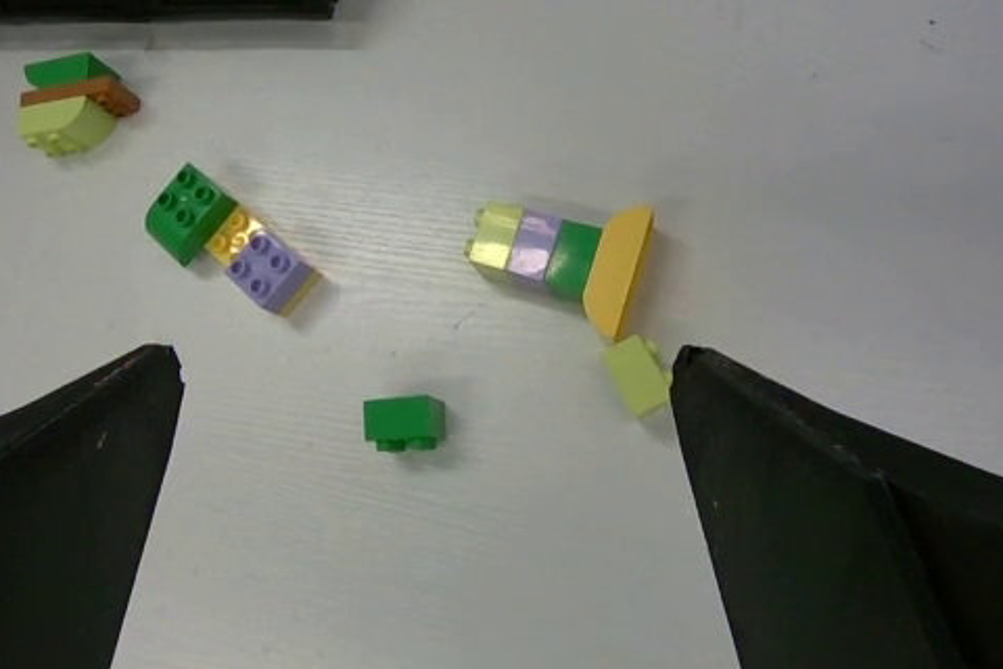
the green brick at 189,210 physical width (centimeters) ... 3.7
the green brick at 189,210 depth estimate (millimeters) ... 443
